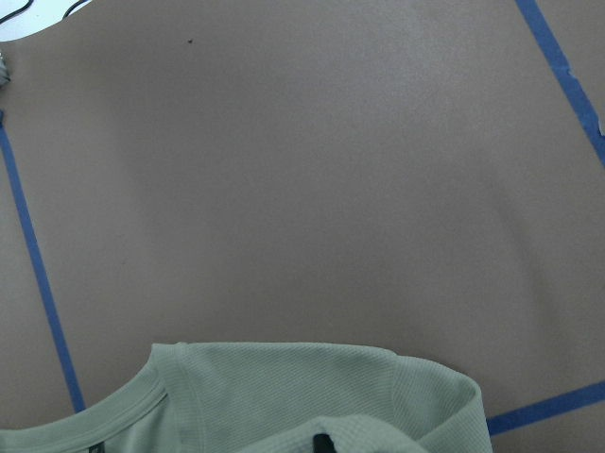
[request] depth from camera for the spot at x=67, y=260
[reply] 34.5 cm.
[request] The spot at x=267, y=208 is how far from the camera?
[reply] 30.6 cm.
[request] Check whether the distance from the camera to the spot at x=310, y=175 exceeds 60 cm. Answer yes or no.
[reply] No.
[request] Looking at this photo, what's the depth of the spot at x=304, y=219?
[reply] 29.8 cm.
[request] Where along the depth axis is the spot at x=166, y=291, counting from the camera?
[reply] 32.0 cm.
